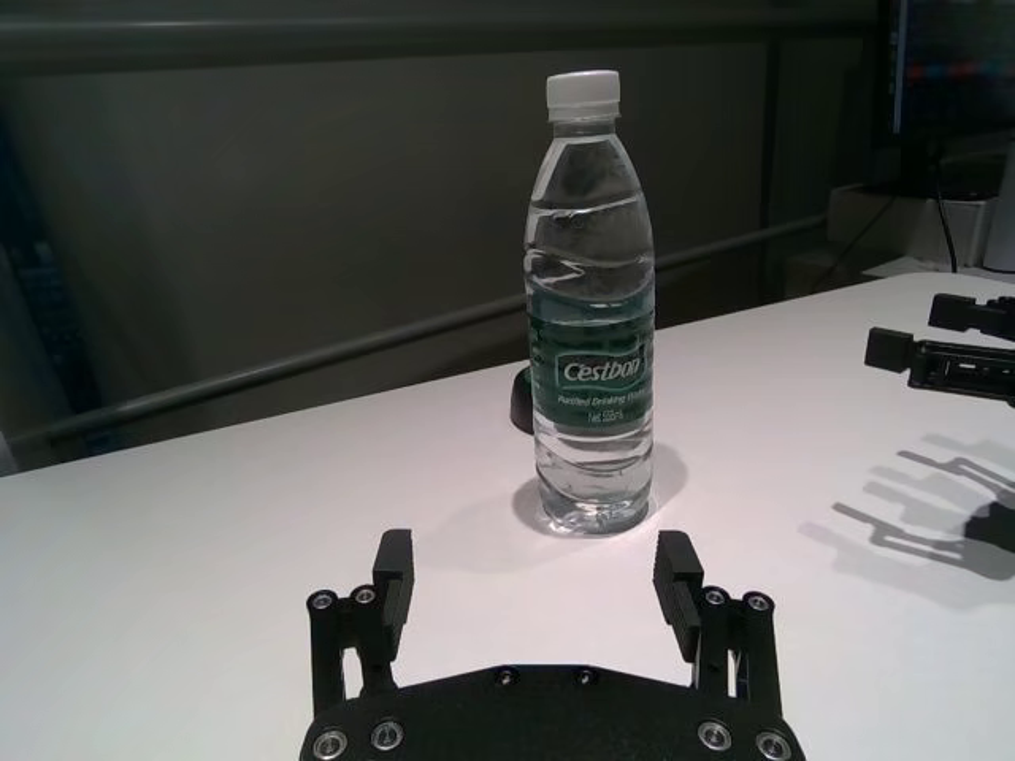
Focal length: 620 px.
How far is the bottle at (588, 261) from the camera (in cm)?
28.6
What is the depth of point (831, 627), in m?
0.25
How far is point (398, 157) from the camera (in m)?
0.83
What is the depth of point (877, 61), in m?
0.77
